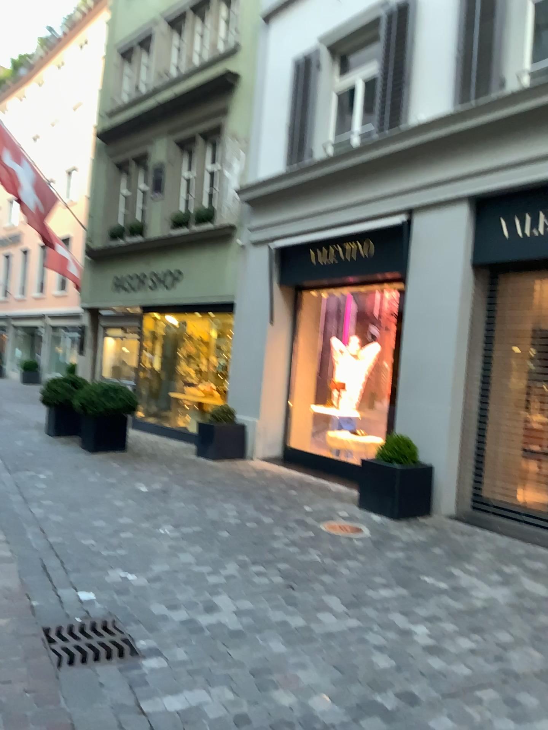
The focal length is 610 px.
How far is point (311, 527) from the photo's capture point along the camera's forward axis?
16.1ft

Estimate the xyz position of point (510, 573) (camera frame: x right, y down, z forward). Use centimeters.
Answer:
(161, 146, 411)

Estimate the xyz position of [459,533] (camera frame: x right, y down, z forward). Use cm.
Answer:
(152, 144, 495)

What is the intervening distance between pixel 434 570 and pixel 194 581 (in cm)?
163

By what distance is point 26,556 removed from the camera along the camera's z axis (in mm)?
3945

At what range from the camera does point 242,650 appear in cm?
283

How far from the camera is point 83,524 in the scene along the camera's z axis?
15.4ft

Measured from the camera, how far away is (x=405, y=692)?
254cm

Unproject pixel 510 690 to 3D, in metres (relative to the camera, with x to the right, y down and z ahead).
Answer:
(1.03, 1.44, 2.63)

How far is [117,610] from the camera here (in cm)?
319

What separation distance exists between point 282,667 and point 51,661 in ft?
3.29

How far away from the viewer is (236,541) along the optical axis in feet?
14.6

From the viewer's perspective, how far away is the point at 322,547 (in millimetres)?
4445

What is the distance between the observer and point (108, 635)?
9.50ft
